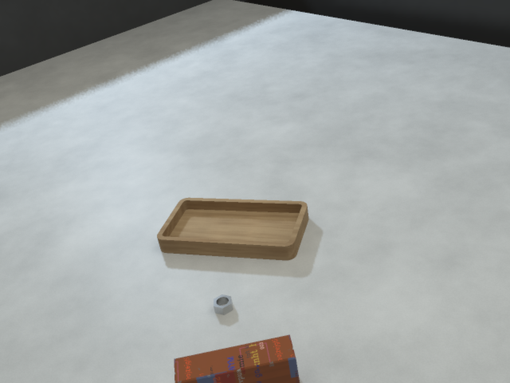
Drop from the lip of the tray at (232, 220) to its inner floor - 0.4 inches
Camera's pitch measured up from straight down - 58 degrees
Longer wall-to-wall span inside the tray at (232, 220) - 4.2 inches
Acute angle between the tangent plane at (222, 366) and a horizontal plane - 0 degrees
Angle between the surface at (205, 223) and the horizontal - 0 degrees
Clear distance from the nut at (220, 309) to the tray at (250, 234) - 2.0 inches
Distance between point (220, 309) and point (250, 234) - 3.5 inches
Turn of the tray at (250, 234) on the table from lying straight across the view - 16 degrees
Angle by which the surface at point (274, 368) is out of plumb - 0 degrees
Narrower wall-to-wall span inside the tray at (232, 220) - 2.1 inches
